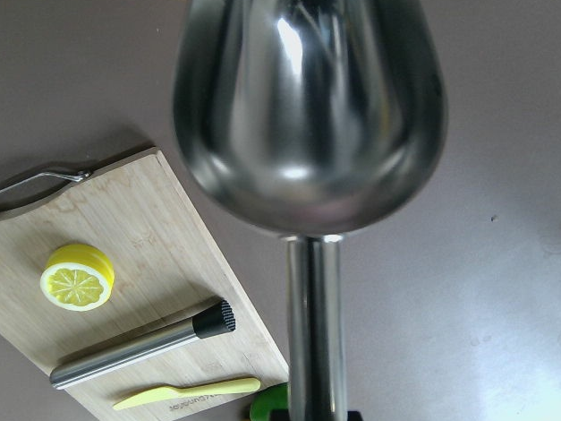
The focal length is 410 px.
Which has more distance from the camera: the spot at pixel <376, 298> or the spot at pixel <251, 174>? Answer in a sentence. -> Out of the spot at pixel <251, 174> and the spot at pixel <376, 298>, the one further from the camera is the spot at pixel <376, 298>.
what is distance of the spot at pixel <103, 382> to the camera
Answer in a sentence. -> The distance from the camera to the spot at pixel <103, 382> is 462 millimetres.
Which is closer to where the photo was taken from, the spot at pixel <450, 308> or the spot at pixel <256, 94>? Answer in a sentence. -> Of the spot at pixel <450, 308> and the spot at pixel <256, 94>, the camera is closer to the spot at pixel <256, 94>.
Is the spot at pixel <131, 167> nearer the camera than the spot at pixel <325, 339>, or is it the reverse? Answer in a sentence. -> From the camera's viewpoint, the closer of the spot at pixel <131, 167> and the spot at pixel <325, 339> is the spot at pixel <325, 339>.
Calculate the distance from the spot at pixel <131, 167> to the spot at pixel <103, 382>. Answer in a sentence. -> The spot at pixel <131, 167> and the spot at pixel <103, 382> are 269 millimetres apart.
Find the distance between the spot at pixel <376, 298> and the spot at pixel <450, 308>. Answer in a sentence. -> The distance from the spot at pixel <376, 298> to the spot at pixel <450, 308> is 97 millimetres.
